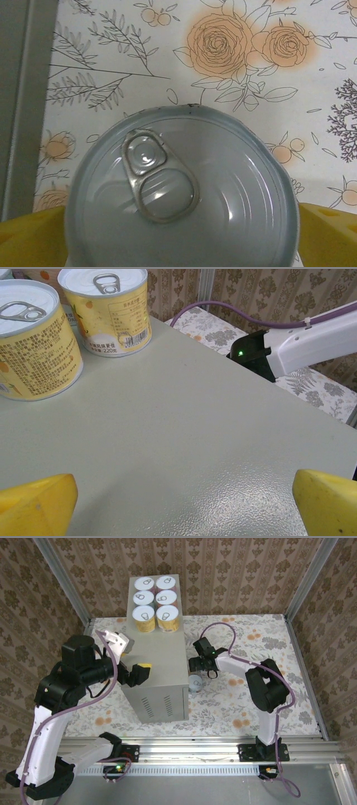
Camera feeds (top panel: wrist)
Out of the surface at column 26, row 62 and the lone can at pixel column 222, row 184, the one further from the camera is the surface at column 26, row 62.
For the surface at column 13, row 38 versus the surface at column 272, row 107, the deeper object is the surface at column 272, row 107.
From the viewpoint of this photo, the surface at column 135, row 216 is 73 mm away.
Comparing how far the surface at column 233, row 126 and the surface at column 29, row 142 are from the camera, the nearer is the surface at column 233, row 126.
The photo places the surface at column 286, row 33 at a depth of 135 mm.
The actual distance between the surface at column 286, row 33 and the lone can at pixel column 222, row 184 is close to 112 mm.
